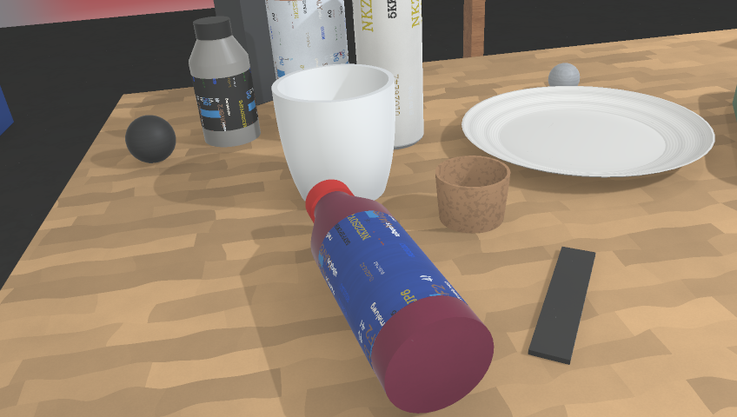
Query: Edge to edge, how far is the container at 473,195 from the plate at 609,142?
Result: 0.04 m
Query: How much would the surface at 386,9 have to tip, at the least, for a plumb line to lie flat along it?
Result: 0 deg
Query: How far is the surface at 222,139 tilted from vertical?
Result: 0 deg
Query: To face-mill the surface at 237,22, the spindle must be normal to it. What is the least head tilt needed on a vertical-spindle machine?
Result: 90 deg
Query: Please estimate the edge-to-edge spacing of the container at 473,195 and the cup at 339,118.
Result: 0.04 m
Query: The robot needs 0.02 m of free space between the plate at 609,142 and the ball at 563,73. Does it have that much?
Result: no
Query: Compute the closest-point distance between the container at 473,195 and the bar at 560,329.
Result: 0.04 m
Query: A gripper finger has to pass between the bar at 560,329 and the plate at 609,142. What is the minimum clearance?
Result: 0.07 m
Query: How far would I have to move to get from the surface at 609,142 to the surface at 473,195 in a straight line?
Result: 0.18 m
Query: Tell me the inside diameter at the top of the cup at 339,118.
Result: 0.08 m
